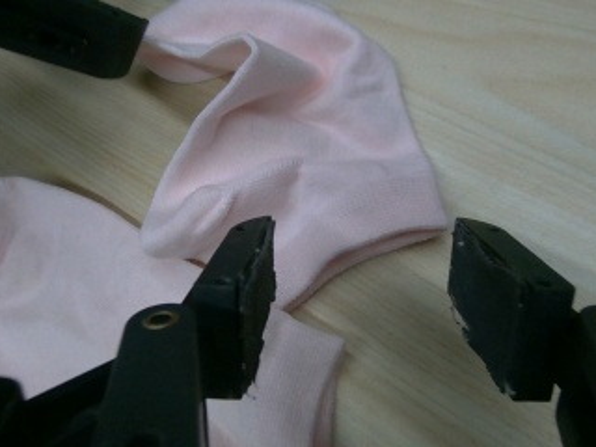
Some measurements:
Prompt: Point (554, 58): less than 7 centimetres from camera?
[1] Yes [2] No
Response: 2

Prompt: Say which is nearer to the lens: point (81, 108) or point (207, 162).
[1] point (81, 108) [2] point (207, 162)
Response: 2

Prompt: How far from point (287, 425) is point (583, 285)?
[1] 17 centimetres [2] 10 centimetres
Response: 2

